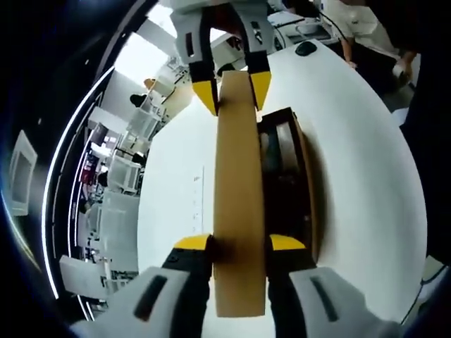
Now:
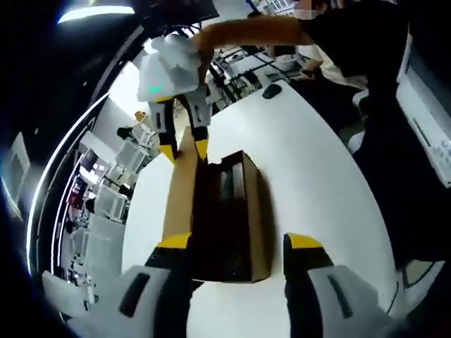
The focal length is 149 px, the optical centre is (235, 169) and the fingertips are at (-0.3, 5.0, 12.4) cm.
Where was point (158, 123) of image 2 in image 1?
[188, 50]
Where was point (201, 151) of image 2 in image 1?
[258, 92]
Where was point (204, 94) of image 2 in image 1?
[264, 11]
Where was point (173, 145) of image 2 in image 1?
[212, 83]
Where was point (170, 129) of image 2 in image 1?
[207, 57]
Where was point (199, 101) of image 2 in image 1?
[259, 17]
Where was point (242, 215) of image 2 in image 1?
[298, 186]
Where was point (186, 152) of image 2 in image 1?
[233, 100]
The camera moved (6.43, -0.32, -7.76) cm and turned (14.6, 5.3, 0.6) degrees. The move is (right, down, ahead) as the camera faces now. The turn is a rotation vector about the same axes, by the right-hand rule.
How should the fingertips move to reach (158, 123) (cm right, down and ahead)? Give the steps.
Same point in image 1: (188, 50)
Lens distortion: too large to triangulate
Estimated depth ≈ 20.3 cm
Right of the camera ≈ -12.2 cm
Down from the camera ≈ -7.3 cm
From the fingertips = (right, down, depth) - fingertips = (-12.2, -7.3, 20.3) - (-0.3, 5.0, 12.4) = (-11.9, -12.3, 7.9) cm
Between the fingers? no
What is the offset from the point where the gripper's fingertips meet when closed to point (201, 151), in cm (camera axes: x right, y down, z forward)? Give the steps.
Same point in image 1: (258, 92)
Lens distortion: small
Without the rotation = (258, 92) rotated by (-14.6, -5.3, -0.6) degrees = (242, 136)
Parallax in x = 242 - 201 = 41 px
Pixels from centre = 242 - 235 = 7 px
Depth = (focal length · move right - pixels from centre · move ahead) / parallax = (149 · 6.43 - 7 · (-7.76)) / 41 = (958.07 - (-54.32)) / 41 = 1012.39 / 41 = 24.7 cm
Right of the camera ≈ -5.8 cm
Down from the camera ≈ -3.1 cm
From the fingertips = (right, down, depth) - fingertips = (-5.8, -3.1, 24.7) - (-0.3, 5.0, 12.4) = (-5.5, -8.1, 12.3) cm
Between the fingers? no
